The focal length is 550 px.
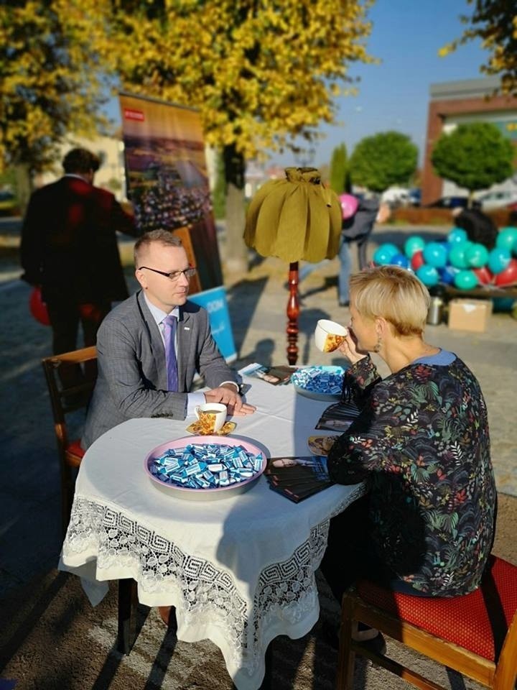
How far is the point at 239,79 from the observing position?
10.3 m

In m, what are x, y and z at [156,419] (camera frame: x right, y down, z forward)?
(-0.49, 0.36, 2.64)

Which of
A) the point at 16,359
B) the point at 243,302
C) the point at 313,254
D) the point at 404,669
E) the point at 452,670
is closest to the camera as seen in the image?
the point at 404,669

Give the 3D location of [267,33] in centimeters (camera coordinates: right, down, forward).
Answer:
(17, -578, 1018)

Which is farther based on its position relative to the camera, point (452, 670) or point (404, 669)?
point (452, 670)

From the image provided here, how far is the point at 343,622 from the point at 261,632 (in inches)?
22.5

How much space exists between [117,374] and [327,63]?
972 cm

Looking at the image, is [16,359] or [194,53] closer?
[16,359]

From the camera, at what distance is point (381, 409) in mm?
1891

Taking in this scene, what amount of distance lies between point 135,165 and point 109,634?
3957mm

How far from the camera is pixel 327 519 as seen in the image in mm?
1922

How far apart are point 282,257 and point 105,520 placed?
2.29 m

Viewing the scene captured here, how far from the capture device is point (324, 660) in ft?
8.39

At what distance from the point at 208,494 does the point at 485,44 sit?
402 inches

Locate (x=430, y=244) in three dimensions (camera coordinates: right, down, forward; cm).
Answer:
(289, -170, 923)

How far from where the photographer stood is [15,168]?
17.5 metres

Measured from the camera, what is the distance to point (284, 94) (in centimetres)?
1016

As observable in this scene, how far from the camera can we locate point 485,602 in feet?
6.61

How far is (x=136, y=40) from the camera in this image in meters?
10.6

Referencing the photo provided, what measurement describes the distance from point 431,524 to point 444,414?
1.28 feet

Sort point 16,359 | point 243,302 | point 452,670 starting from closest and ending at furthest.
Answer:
point 452,670
point 16,359
point 243,302

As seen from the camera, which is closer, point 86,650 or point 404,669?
point 404,669

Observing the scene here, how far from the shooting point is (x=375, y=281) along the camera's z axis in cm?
213
